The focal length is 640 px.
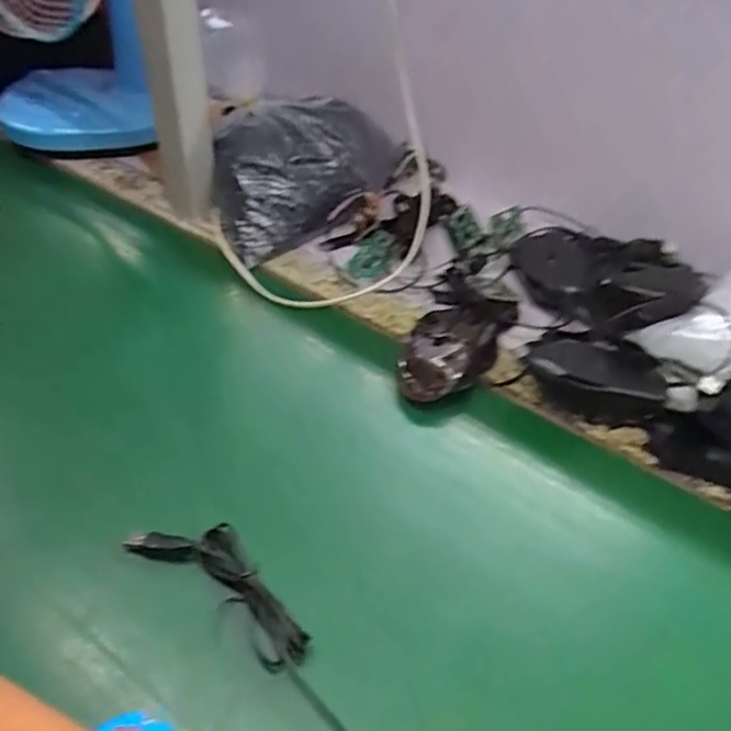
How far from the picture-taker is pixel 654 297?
58.1 centimetres

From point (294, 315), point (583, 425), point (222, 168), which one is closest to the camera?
point (583, 425)

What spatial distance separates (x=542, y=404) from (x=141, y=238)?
455 millimetres

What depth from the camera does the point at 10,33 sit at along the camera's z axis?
27.55 inches

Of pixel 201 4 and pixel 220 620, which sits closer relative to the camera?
pixel 220 620

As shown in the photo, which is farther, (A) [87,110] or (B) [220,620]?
(A) [87,110]

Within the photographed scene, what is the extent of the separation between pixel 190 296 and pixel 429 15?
0.387 metres

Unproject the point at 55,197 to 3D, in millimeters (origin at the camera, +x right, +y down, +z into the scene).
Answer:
(-348, -189, 719)

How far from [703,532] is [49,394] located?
0.608 meters

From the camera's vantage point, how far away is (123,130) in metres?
0.747

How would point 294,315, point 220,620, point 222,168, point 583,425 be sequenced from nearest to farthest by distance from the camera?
1. point 220,620
2. point 583,425
3. point 294,315
4. point 222,168

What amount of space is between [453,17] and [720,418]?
51.7 centimetres

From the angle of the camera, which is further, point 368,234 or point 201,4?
point 368,234

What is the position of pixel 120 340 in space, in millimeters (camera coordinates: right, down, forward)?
(-246, -25, 642)

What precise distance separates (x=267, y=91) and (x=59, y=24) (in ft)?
0.721

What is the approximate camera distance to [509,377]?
55.1 cm

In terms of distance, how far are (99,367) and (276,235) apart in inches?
8.70

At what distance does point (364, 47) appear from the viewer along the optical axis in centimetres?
64.5

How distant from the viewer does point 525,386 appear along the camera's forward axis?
54.1 cm

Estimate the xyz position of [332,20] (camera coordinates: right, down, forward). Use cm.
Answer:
(-2.9, -30.0, 55.7)

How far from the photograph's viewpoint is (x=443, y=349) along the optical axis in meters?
0.520

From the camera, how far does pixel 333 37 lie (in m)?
0.598

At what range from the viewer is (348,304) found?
59.8 cm
